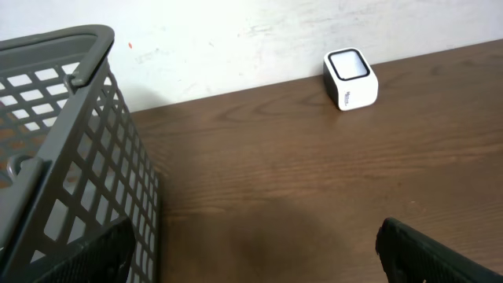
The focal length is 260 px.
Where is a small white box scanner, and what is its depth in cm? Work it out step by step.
Position in the image: (350, 78)
Edge pixels: (342, 48), (357, 107)
Size in pixels = √((357 − 342)² + (107 − 48)²) = 61 px
Physical size ≈ 13.7 cm
Distance from the camera = focal length × physical size ÷ size in pixels = 260 × 13.7 ÷ 61 = 58.4 cm
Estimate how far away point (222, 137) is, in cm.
55.3
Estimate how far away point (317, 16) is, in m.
0.581
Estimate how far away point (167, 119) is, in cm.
62.9
